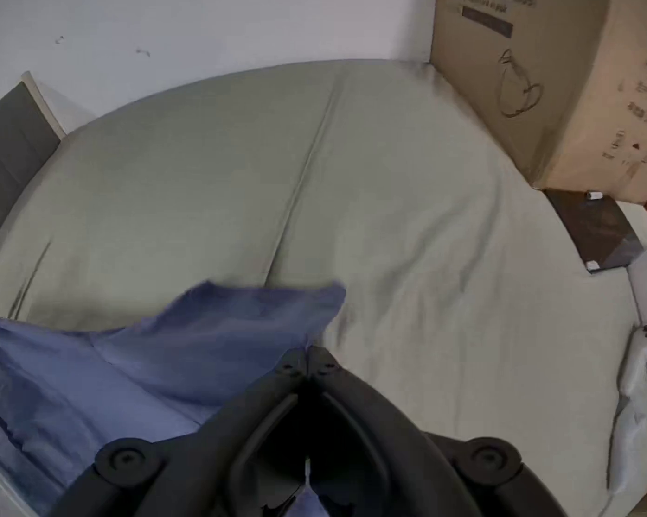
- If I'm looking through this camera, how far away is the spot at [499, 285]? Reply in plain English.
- 26.3 cm from the camera.
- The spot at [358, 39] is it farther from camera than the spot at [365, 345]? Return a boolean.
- true
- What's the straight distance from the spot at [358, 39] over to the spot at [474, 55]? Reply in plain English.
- It comes to 36.3 cm.
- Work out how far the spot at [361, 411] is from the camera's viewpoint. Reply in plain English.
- 6.7 cm, roughly.
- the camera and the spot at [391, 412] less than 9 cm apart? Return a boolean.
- true
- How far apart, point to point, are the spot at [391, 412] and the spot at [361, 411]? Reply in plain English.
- 0.8 cm or so.
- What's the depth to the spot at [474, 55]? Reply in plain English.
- It's roughly 41.2 cm from the lens.
